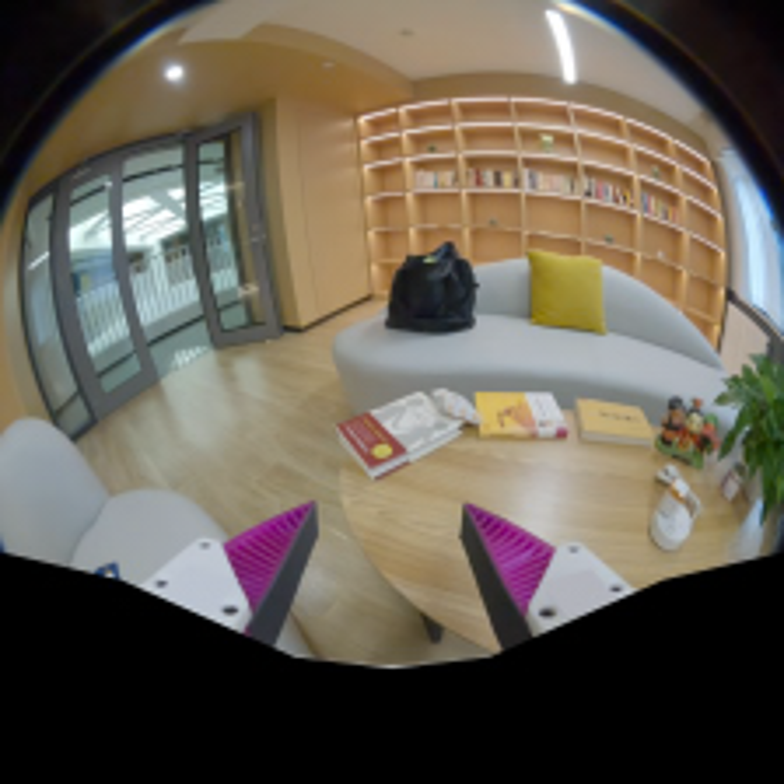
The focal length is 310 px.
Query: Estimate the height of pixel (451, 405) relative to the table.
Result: 5.1 cm
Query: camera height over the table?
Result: 41.3 cm
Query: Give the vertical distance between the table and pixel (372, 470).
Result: 2.6 cm
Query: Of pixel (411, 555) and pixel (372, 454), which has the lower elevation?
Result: pixel (411, 555)
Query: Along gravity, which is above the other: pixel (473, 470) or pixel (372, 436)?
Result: pixel (372, 436)
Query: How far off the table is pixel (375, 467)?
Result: 2.9 cm
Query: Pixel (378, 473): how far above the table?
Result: 1.5 cm
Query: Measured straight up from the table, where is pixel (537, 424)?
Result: 2.0 cm
